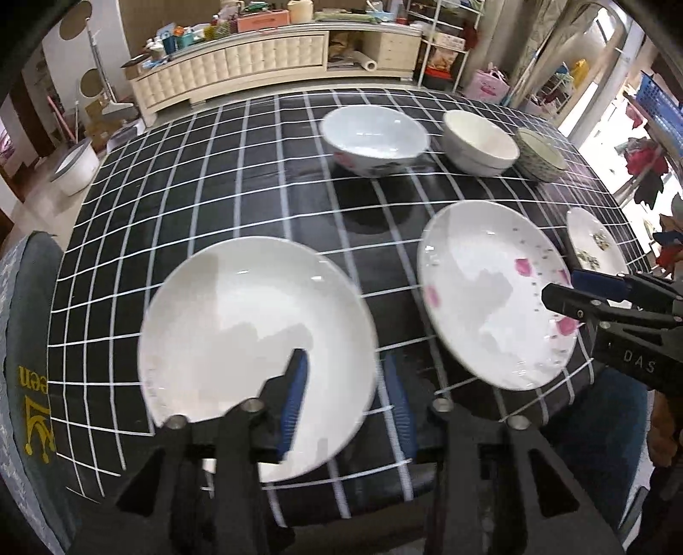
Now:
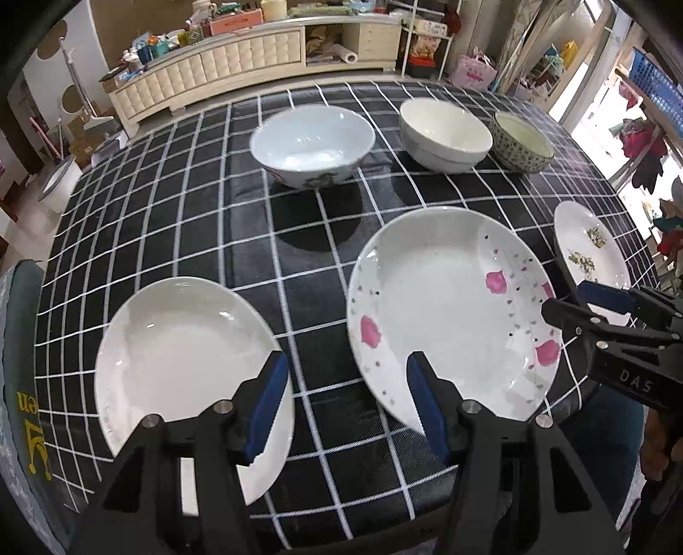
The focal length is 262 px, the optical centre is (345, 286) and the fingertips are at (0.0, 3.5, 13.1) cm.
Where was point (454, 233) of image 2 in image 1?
[491, 223]
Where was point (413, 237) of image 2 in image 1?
[461, 222]
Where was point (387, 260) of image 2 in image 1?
[443, 240]
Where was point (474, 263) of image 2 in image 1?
[506, 249]
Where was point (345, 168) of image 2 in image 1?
[408, 160]
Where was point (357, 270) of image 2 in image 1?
[425, 242]
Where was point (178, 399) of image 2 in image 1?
[242, 363]
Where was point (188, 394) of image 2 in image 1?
[255, 356]
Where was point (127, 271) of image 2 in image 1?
[176, 237]
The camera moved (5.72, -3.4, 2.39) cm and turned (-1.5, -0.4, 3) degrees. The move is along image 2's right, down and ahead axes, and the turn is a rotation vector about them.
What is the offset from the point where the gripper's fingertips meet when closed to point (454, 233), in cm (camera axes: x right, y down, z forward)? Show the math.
Match in image 1: (491, 223)
Lens distortion: too large to triangulate
Depth ≈ 21.7 cm
Right of the camera ≈ 9.8 cm
Down from the camera ≈ -4.8 cm
From the fingertips = (right, down, depth) - fingertips = (9.8, -4.8, 21.7) - (0.0, 3.5, 13.1) = (9.8, -8.3, 8.6) cm
Between the fingers? no
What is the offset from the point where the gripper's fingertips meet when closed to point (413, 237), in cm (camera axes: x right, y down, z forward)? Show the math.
Match in image 1: (461, 222)
Lens distortion: too large to triangulate
Depth ≈ 21.0 cm
Right of the camera ≈ 5.6 cm
Down from the camera ≈ -4.1 cm
From the fingertips = (right, down, depth) - fingertips = (5.6, -4.1, 21.0) - (0.0, 3.5, 13.1) = (5.6, -7.6, 7.9) cm
Between the fingers? no
